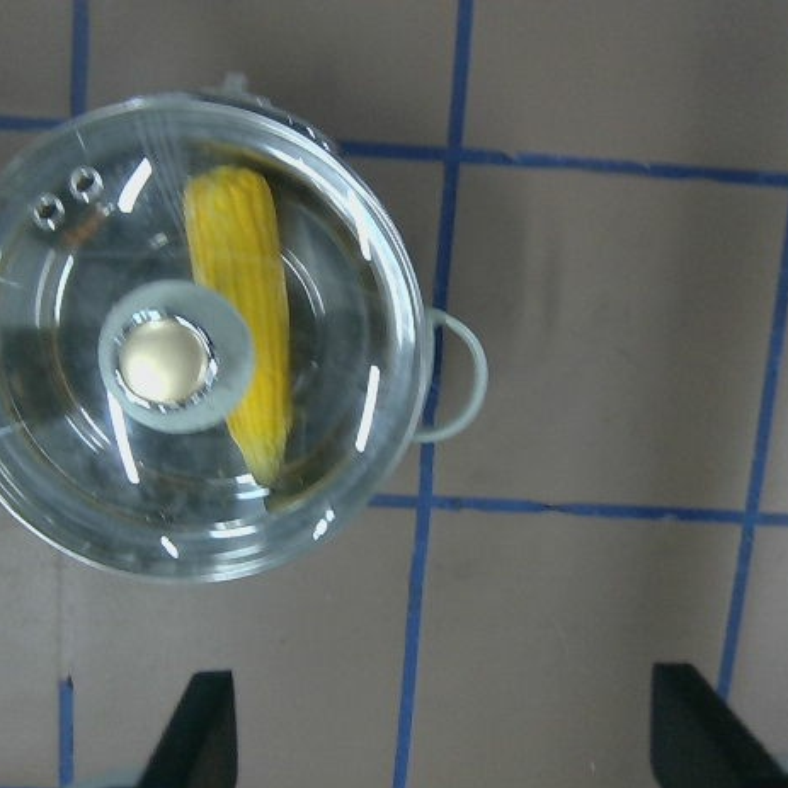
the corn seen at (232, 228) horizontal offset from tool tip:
9.3 cm left
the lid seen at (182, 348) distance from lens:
34.1 cm
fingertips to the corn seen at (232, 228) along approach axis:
28.1 cm
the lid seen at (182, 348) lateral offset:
9.8 cm left
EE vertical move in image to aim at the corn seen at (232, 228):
up
